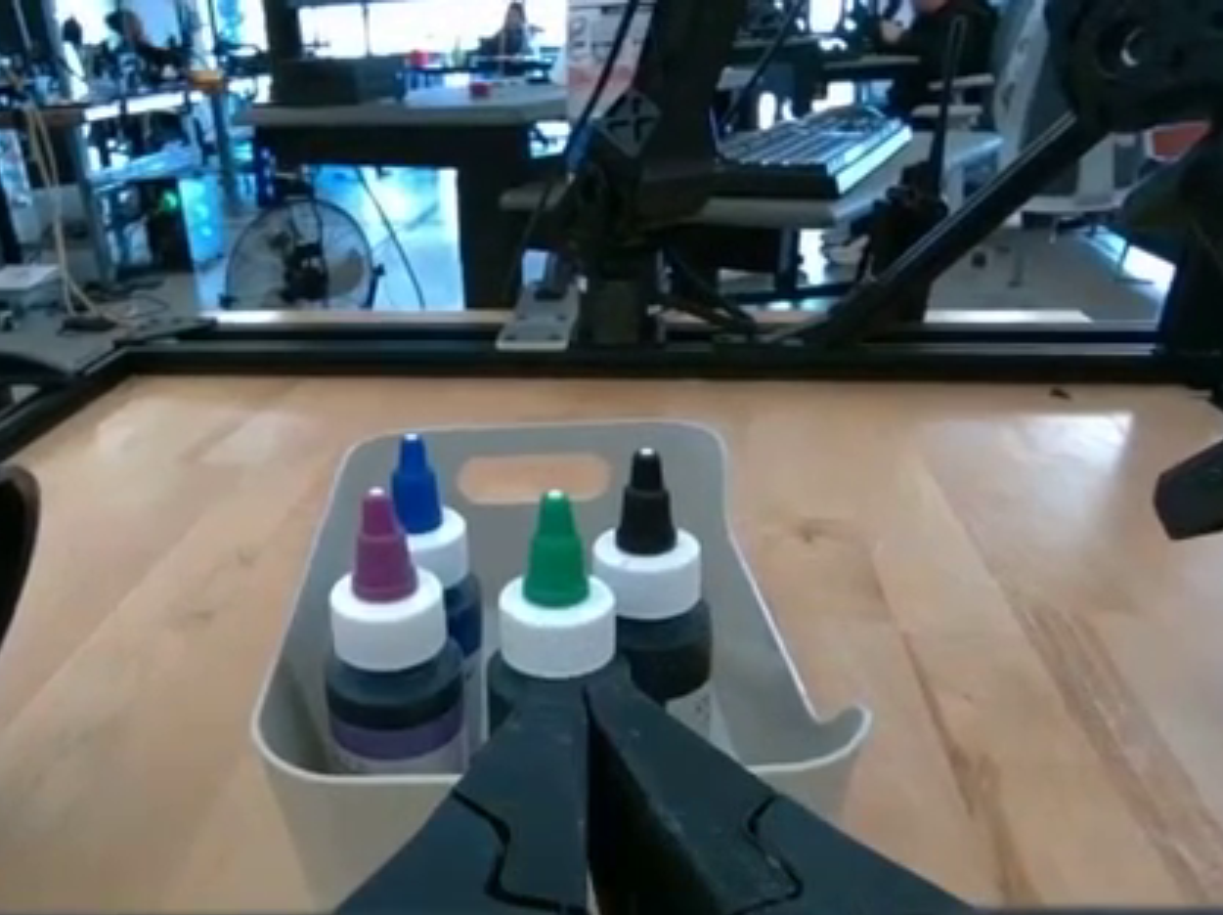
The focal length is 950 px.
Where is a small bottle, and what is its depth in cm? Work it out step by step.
Position in the image: (394, 670)
Edge pixels: (332, 631), (444, 631)
Size in pixels = 444 - 332 = 112 px
Real size ~ 2.7 cm
Depth = focal length * real size / size in pixels = 950 * 2.7 / 112 = 22.9 cm
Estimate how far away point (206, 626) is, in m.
0.41
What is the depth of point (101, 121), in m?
4.17
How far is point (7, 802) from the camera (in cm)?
31.9
